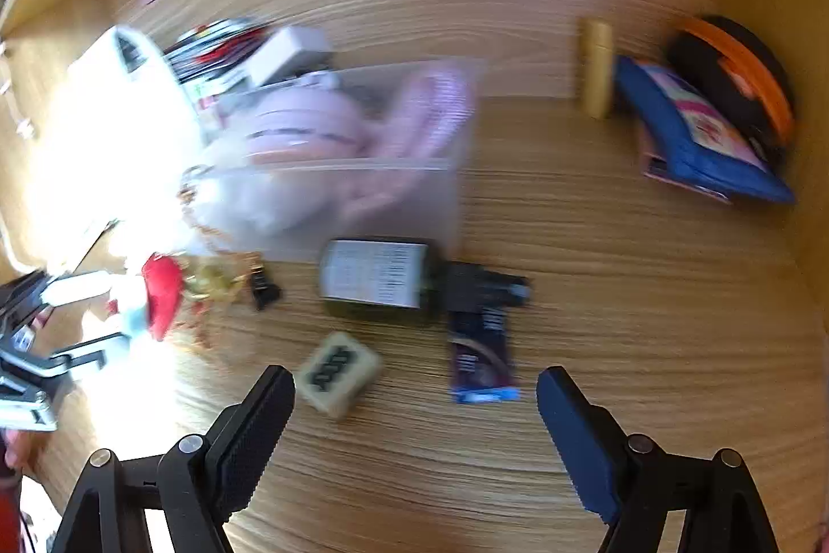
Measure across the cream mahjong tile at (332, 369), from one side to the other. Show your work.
Actual size ≈ 2.9 cm
Edges: (312, 352), (361, 394)
Size in the image = sqrt((361 - 312)^2 + (394 - 352)^2) = 65 px
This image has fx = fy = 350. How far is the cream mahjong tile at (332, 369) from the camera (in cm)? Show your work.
Distance from the camera = focal length * actual size / size in the image = 350 * 2.9 / 65 = 15.6 cm
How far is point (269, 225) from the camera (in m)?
0.191
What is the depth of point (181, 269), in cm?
20.6
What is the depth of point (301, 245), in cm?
20.0
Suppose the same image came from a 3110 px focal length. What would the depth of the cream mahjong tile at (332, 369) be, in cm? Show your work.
Distance from the camera = focal length * actual size / size in the image = 3110 * 2.9 / 65 = 138.8 cm
